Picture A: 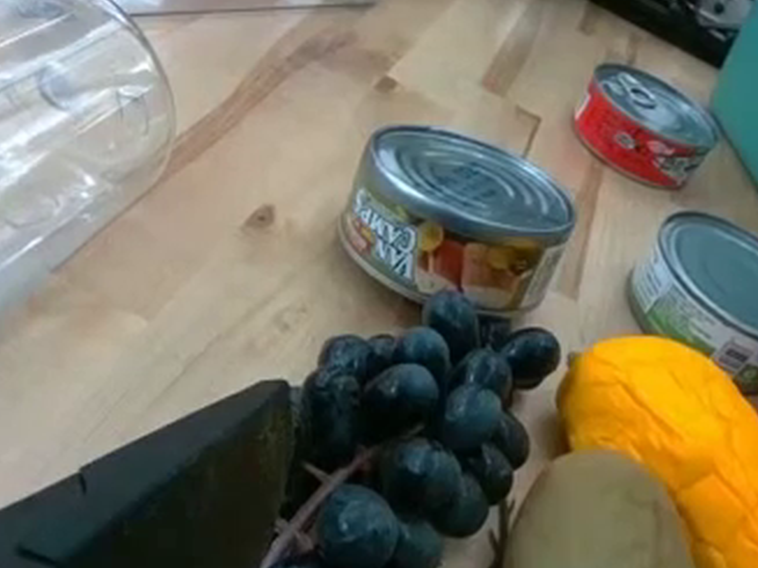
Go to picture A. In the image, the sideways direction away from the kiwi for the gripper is left.
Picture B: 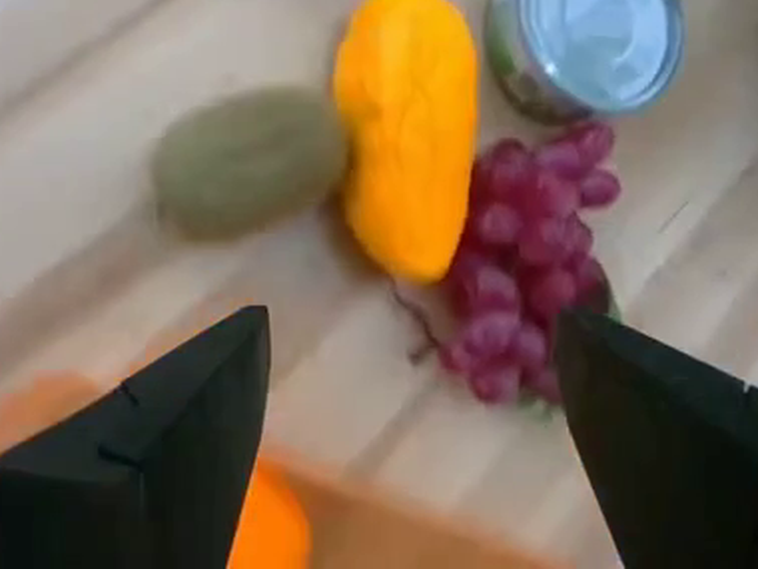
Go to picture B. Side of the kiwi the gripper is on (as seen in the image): right
